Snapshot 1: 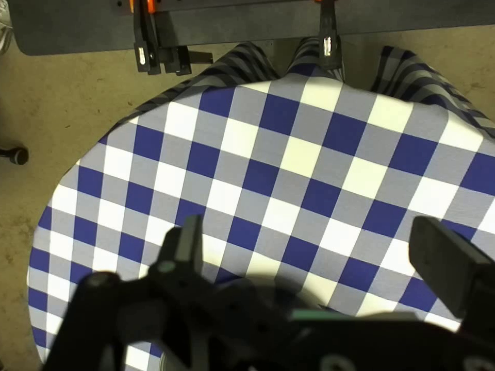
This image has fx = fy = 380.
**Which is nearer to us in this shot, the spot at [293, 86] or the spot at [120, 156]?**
The spot at [293, 86].

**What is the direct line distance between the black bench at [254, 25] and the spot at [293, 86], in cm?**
Approximately 8.3 cm.

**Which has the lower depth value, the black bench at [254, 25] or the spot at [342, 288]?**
The black bench at [254, 25].

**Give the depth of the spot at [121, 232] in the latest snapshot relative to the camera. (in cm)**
Approximately 57.7 cm.

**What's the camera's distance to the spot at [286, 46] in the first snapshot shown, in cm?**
Approximately 103.2 cm.

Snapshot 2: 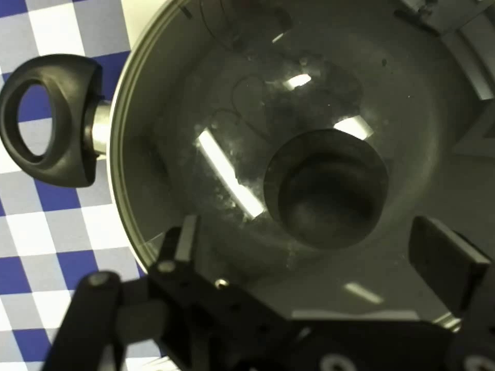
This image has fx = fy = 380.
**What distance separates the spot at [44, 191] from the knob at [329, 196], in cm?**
Approximately 29.4 cm.

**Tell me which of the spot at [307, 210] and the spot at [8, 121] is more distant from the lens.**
The spot at [8, 121].

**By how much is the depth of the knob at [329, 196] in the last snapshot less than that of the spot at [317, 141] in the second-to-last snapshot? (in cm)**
30.2 cm.

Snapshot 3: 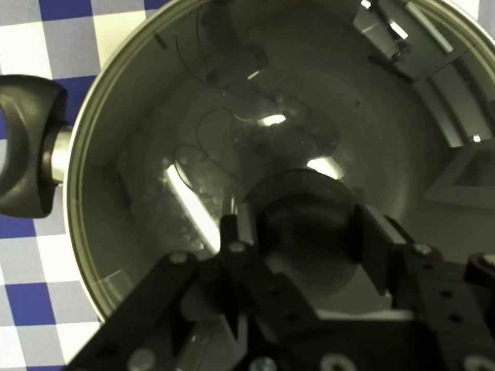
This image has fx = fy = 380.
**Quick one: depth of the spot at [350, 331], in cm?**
Approximately 9.3 cm.

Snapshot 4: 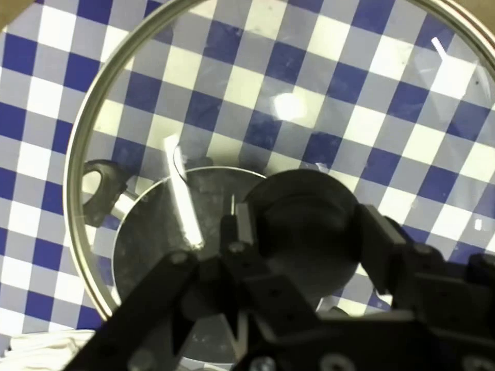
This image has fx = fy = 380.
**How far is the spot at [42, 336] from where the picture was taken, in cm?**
Approximately 56.8 cm.

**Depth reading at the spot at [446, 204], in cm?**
Approximately 51.6 cm.

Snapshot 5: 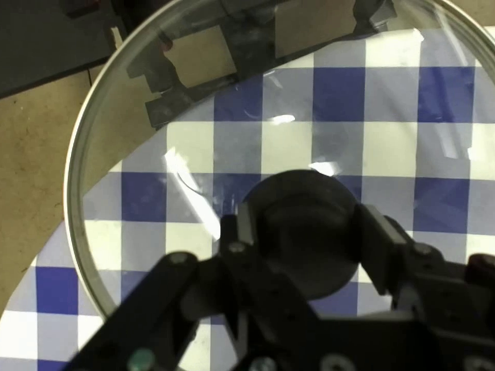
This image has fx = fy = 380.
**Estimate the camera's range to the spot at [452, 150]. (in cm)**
Approximately 30.1 cm.

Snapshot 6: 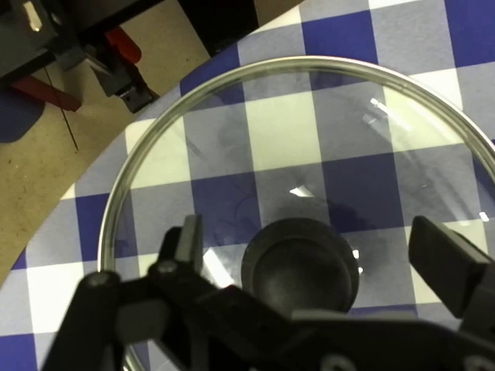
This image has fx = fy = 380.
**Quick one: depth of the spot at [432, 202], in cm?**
Approximately 21.8 cm.

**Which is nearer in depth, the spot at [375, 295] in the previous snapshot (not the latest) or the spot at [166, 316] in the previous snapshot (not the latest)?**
The spot at [166, 316] in the previous snapshot (not the latest).

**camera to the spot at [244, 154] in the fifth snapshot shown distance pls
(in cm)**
Approximately 31.5 cm.

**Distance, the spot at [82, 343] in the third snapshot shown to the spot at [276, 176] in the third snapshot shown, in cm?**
Approximately 28.5 cm.

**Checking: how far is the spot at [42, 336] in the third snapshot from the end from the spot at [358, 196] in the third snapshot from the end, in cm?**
Approximately 51.2 cm.

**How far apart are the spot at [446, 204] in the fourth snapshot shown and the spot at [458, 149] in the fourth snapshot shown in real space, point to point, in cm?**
Approximately 7.4 cm.

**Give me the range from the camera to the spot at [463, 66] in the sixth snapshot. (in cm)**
Approximately 21.8 cm.

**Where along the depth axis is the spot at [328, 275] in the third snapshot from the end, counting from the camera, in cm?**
Approximately 16.0 cm.

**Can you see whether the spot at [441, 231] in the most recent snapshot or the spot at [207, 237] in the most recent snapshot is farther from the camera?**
The spot at [207, 237] in the most recent snapshot.

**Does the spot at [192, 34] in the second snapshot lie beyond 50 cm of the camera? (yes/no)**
No.

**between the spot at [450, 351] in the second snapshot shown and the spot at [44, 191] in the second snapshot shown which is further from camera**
The spot at [44, 191] in the second snapshot shown.

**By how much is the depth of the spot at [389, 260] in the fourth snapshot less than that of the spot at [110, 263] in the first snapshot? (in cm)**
46.5 cm.

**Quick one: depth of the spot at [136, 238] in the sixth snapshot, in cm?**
Approximately 24.0 cm.

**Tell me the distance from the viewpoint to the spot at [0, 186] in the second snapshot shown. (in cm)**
Approximately 35.3 cm.

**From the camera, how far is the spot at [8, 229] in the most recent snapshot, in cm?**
Approximately 103.2 cm.

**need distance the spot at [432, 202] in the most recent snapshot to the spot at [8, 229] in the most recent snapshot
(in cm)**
Approximately 112.6 cm.

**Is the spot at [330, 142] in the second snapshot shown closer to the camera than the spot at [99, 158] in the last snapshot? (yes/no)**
Yes.

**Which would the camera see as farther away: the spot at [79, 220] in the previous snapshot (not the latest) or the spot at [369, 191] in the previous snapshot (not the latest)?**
The spot at [369, 191] in the previous snapshot (not the latest).

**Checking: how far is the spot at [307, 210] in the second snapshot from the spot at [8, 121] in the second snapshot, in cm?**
Approximately 18.0 cm.

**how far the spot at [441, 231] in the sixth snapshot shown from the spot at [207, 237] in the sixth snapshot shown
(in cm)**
Approximately 13.4 cm.

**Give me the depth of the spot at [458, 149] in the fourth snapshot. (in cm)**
Approximately 49.6 cm.

